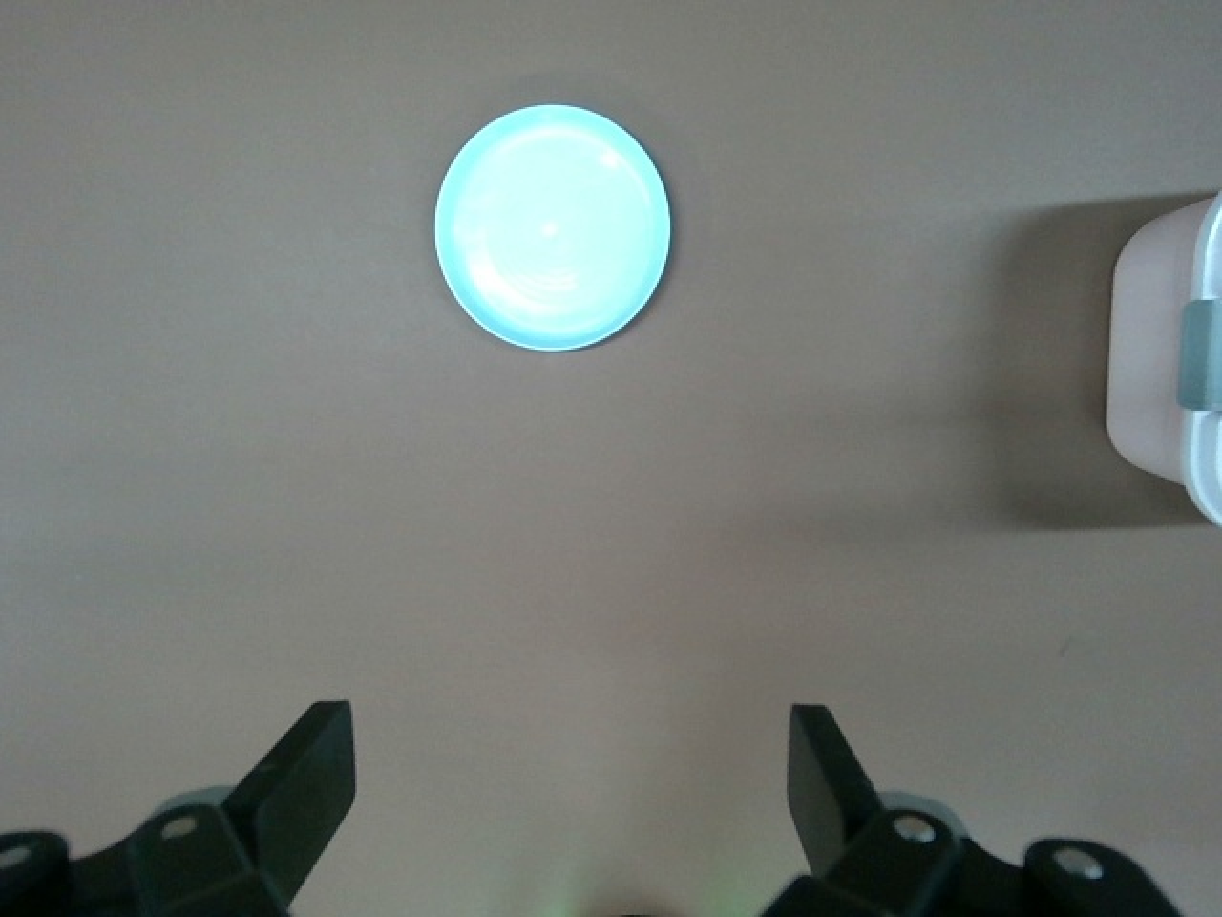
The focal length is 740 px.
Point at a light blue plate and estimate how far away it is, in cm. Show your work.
Location: (554, 211)
Edge pixels: (552, 106), (552, 350)
Span in pixels = 350 - 106 = 244 px
Actual span ~ 18.6 cm
Depth = focal length * actual span / span in pixels = 740 * 18.6 / 244 = 56.4 cm
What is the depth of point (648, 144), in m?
0.576
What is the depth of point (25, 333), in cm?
63.6
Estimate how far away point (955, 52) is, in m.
0.548
